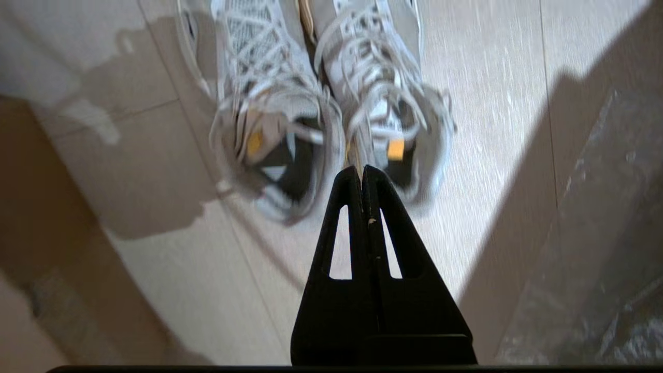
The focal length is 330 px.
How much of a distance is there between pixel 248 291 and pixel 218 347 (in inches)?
3.59

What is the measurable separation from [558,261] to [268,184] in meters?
0.426

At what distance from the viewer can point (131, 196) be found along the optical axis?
1.193ft

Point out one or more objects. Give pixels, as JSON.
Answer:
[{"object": "shoes", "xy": [321, 93]}]

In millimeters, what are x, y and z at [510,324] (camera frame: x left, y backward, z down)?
(-262, -488, 201)

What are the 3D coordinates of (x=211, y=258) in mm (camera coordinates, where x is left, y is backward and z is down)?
(145, -398, 85)

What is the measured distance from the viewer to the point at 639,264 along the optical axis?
18.07 inches

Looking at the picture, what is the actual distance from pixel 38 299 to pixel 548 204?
1.831 feet

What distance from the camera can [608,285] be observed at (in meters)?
0.467

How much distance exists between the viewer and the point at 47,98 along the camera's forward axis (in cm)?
32.6

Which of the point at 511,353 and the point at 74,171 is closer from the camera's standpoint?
the point at 74,171

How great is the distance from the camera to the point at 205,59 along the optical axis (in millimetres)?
296

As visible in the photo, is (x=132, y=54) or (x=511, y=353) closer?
(x=132, y=54)

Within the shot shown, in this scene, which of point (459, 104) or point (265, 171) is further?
point (459, 104)

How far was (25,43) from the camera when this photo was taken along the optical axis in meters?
0.309

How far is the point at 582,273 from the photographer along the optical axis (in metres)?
0.463

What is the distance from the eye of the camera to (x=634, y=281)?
46.6cm

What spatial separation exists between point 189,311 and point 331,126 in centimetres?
30.8
